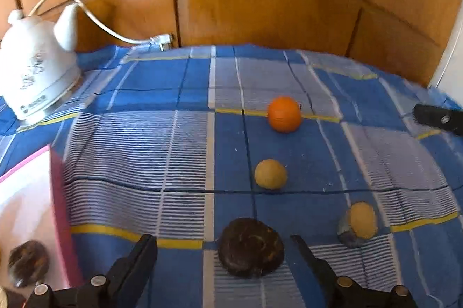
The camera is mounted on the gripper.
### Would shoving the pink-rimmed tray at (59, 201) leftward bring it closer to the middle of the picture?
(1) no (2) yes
(1) no

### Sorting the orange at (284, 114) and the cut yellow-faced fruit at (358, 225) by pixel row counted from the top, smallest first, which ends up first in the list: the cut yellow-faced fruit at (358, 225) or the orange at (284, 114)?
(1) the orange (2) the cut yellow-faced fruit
(1) the orange

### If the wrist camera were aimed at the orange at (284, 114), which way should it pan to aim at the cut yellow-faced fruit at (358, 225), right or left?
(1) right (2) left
(1) right

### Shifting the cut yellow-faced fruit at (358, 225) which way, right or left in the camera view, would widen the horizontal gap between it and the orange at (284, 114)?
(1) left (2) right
(2) right

